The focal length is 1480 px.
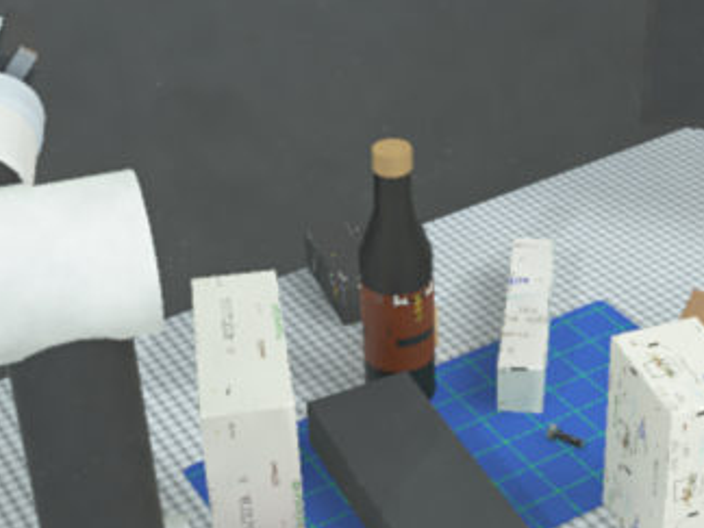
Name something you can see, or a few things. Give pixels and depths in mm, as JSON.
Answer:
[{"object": "bottle", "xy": [396, 277], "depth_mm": 1161}]

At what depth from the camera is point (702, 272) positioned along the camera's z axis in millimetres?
1385

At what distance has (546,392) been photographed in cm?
124.3

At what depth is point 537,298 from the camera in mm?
1278

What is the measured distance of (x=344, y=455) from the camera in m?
1.126

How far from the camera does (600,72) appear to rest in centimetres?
175.8

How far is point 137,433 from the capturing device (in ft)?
2.639

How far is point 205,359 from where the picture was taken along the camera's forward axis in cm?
98.0

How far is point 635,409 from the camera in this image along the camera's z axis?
1.026 m
